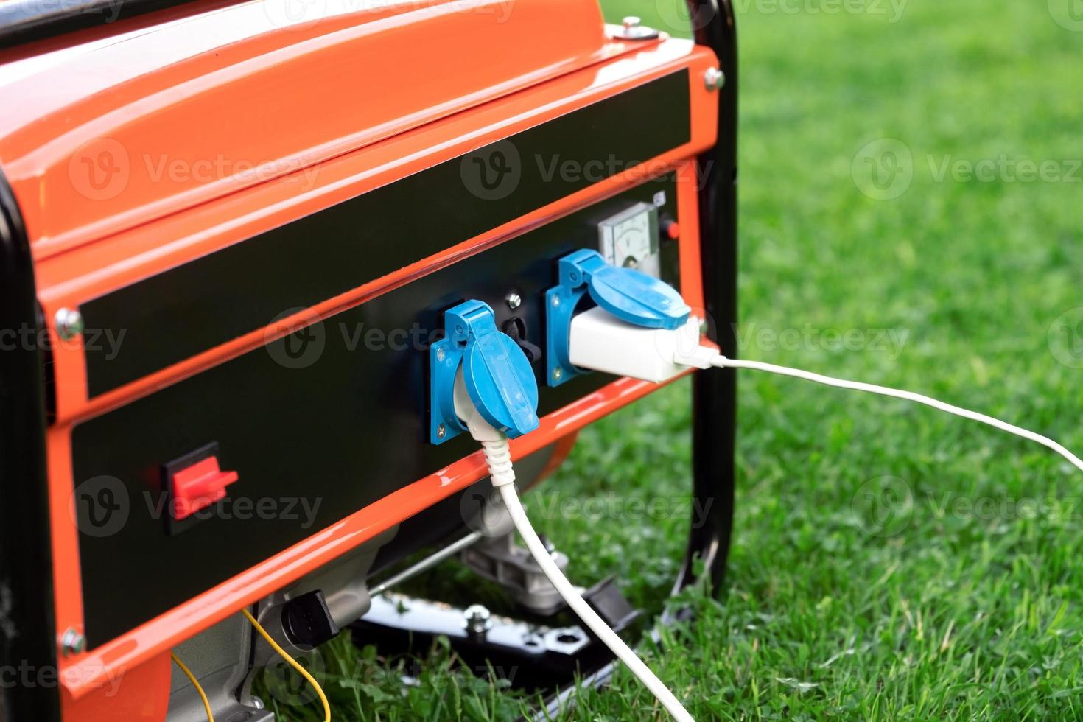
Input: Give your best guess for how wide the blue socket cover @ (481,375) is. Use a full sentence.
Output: For the blue socket cover @ (481,375), the width is 1.6 inches.
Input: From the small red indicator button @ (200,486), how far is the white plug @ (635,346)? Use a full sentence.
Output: The segment joining the small red indicator button @ (200,486) and the white plug @ (635,346) has a length of 7.9 inches.
